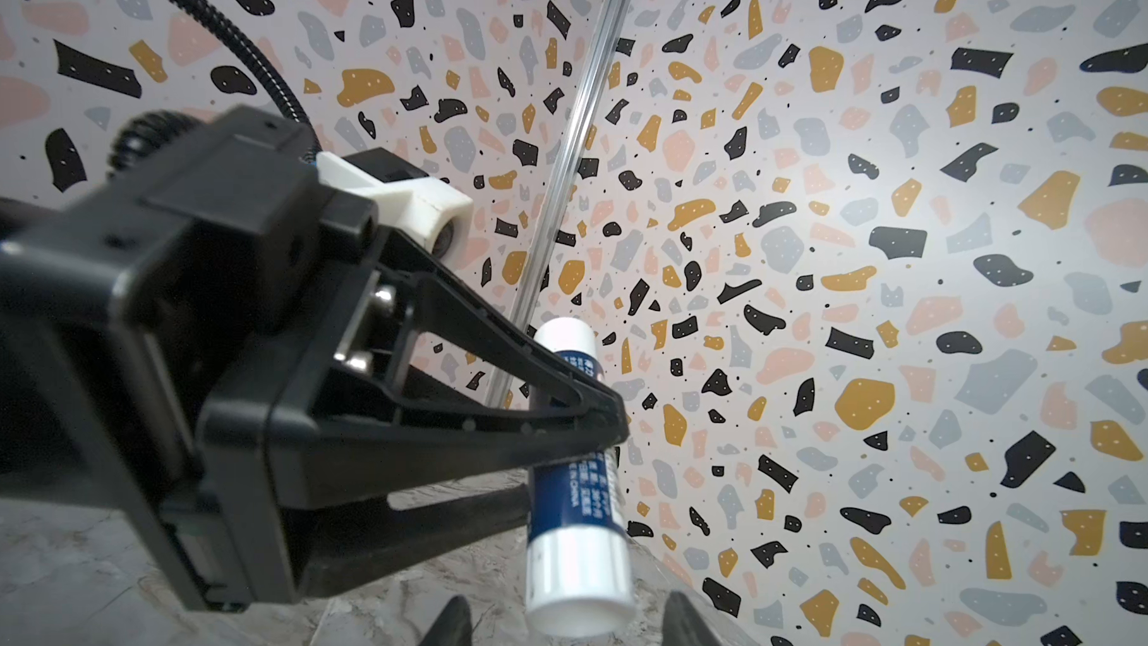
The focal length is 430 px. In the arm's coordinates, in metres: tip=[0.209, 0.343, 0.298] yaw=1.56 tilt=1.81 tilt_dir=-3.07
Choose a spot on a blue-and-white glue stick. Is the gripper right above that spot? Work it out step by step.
Blue-and-white glue stick: at (579, 572)
Going straight down, the gripper lands at: (562, 615)
Gap right in the picture ~ 0.000 m
Gap up in the picture ~ 0.000 m
Picture right, in the arm's axes = (cos(yaw), sin(yaw)) = (cos(1.56), sin(1.56)) = (0.011, 1.000)
Picture up, in the arm's axes = (-sin(yaw), cos(yaw)) = (-1.000, 0.011)
Move = gap right * picture right + gap up * picture up = 0.000 * (0.011, 1.000) + 0.000 * (-1.000, 0.011) = (0.000, 0.000) m
Goal = tip + move = (0.209, 0.343) + (0.000, 0.000) = (0.209, 0.343) m
Length of the move = sqrt(0.000**2 + 0.000**2) = 0.000 m
Lined up (within 0.02 m)? 0.000 < 0.02, so yes
